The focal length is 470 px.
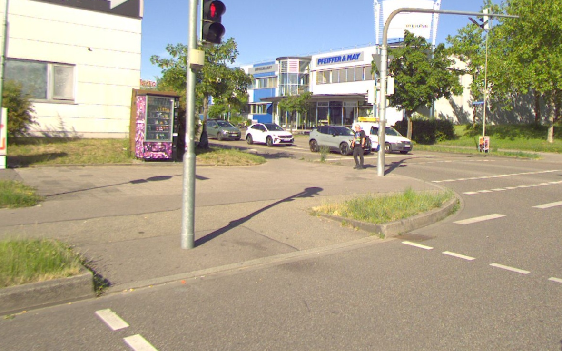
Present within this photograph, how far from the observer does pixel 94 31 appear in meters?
17.6

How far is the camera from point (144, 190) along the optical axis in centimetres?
997

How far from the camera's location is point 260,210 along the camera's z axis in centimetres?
829

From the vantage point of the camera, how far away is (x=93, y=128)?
59.0 ft

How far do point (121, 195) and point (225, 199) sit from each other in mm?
1944

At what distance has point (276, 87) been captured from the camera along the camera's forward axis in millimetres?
70965

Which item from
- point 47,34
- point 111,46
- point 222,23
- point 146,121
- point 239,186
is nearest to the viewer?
point 222,23

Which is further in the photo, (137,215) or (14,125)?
(14,125)

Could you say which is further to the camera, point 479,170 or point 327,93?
point 327,93

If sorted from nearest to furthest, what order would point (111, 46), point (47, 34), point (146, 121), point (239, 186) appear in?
point (239, 186) < point (146, 121) < point (47, 34) < point (111, 46)

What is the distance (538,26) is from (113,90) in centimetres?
3439

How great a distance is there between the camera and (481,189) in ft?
40.8

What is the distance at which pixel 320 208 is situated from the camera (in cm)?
859

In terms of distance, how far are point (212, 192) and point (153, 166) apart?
15.0 feet

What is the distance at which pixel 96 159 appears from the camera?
44.4ft

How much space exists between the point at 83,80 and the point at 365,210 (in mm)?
13519

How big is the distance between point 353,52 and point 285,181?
4758 cm

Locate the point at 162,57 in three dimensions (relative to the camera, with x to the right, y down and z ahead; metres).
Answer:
(-4.40, -4.22, 17.70)

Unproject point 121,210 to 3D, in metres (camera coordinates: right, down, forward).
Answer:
(-2.57, 0.54, 7.99)

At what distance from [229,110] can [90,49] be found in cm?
5657

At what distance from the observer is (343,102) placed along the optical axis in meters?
57.1

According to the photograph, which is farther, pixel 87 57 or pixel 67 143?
pixel 87 57

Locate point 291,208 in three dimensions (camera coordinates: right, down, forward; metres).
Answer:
(0.20, 0.56, 8.56)
